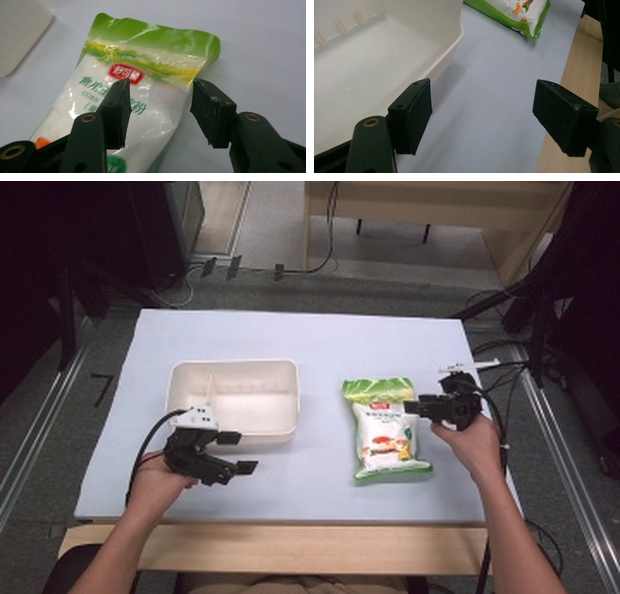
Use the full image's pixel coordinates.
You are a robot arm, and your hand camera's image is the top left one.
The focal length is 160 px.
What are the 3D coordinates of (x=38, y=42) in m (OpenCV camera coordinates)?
(-0.180, -0.071, 0.245)

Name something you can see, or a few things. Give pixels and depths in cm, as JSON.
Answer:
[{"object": "bag", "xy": [144, 83], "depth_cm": 15.2}]

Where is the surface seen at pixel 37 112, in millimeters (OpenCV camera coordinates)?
(-141, 31, 190)

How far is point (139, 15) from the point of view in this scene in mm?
218

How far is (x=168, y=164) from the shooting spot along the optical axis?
142 mm

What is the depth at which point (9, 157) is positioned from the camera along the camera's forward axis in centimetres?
5.3

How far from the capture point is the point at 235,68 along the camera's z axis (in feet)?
0.513

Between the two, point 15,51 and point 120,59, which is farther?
point 15,51

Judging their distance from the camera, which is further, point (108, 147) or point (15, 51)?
point (15, 51)

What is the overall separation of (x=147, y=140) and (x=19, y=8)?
0.770 feet

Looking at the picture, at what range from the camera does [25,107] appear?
0.197 m

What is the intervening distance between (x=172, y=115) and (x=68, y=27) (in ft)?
0.717

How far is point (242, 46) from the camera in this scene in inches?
6.45

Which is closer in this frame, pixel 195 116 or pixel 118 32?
pixel 195 116

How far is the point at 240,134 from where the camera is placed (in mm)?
65

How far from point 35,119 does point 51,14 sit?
17.0cm

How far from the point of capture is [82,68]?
17.3 cm

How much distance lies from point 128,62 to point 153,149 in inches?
3.49
